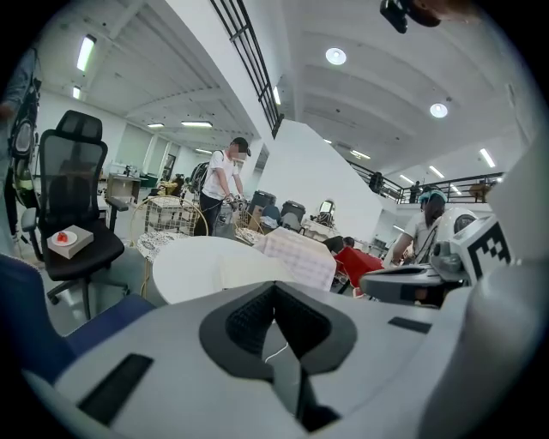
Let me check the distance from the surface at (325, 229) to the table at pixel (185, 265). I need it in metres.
The 3D distance between the surface at (325, 229) and the table at pixel (185, 265) comes to 3.37 m.
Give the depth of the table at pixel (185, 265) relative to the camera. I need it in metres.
The table at pixel (185, 265) lies at roughly 0.37 m from the camera.
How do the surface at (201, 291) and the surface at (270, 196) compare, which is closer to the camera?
For the surface at (201, 291) versus the surface at (270, 196), closer to the camera is the surface at (201, 291).
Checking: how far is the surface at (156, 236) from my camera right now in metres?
The camera is separated from the surface at (156, 236) by 0.69 m.
